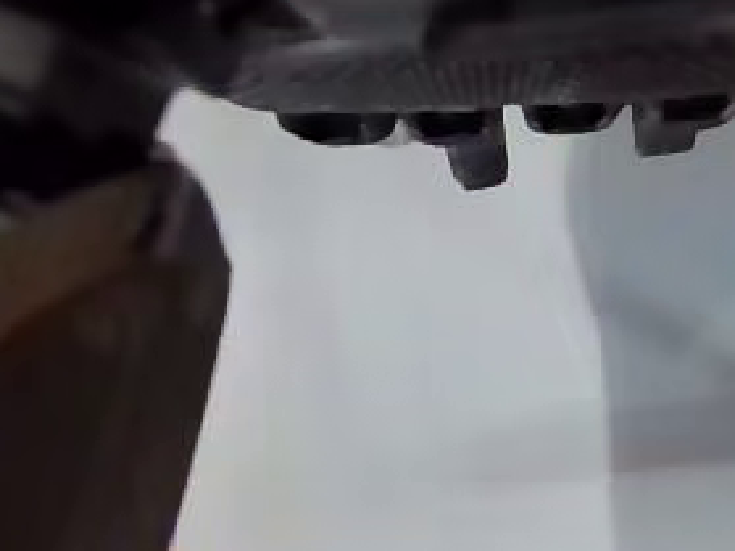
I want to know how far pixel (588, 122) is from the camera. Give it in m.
Relative to the camera, pixel (588, 122) sits at a depth of 0.098 m.

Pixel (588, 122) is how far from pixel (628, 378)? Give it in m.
The Euclidean distance from pixel (628, 378) to pixel (588, 122) measures 0.729 m.

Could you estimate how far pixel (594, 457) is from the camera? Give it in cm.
Pixel (594, 457) sits 77.3 cm from the camera.

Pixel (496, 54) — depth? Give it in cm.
Pixel (496, 54) has a depth from the camera of 6.7 cm.

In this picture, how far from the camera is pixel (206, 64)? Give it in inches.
Relative to the camera, pixel (206, 64) sits at a depth of 2.6 in.

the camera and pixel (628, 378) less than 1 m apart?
Yes.

